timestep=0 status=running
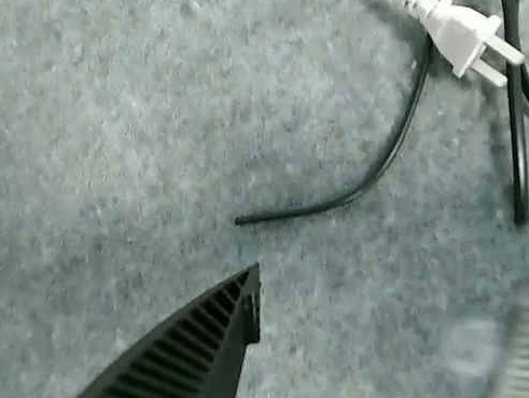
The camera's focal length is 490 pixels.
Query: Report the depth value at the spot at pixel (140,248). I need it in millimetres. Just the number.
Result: 216
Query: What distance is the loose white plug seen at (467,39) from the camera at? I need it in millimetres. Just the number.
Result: 181
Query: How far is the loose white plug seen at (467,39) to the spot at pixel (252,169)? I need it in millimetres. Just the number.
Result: 98
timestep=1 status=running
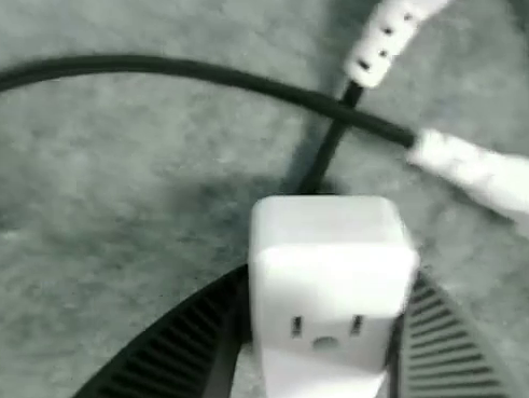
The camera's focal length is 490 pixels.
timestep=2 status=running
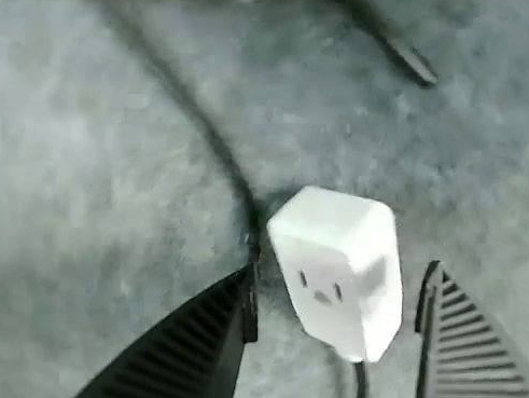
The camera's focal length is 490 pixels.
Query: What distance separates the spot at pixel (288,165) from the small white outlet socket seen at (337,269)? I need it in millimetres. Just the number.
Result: 36
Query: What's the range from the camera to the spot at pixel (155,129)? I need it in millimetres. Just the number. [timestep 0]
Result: 222
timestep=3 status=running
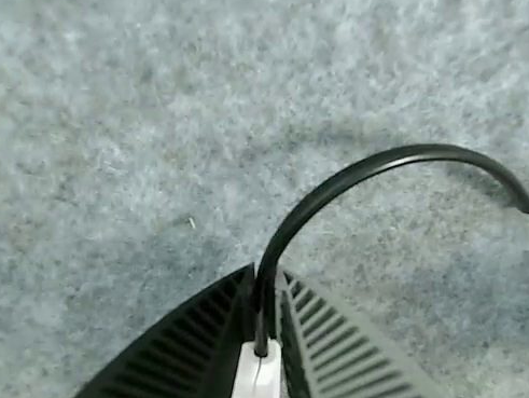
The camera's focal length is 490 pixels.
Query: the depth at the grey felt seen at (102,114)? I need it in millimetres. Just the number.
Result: 122
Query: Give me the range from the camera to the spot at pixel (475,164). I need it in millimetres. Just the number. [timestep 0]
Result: 194
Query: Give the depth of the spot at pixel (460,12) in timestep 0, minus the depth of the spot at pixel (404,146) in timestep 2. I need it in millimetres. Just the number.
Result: 44
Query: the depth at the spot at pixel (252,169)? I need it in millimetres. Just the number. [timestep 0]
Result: 211
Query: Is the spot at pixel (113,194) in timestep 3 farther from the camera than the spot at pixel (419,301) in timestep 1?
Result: Yes
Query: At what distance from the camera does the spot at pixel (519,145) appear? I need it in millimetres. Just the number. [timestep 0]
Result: 189
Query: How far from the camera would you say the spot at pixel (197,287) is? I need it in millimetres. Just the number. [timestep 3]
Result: 143
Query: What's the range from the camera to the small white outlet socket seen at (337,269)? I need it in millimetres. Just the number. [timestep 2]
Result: 119
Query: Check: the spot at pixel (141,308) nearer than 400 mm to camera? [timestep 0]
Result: Yes
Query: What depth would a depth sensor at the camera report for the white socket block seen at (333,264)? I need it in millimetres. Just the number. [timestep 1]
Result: 86
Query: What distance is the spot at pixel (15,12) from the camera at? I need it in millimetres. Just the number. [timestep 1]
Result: 95
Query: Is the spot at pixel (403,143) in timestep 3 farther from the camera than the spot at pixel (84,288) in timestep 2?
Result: No
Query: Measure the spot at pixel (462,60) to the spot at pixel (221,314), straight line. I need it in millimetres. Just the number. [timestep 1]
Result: 72
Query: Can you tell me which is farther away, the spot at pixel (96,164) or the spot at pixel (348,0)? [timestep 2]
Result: spot at pixel (96,164)
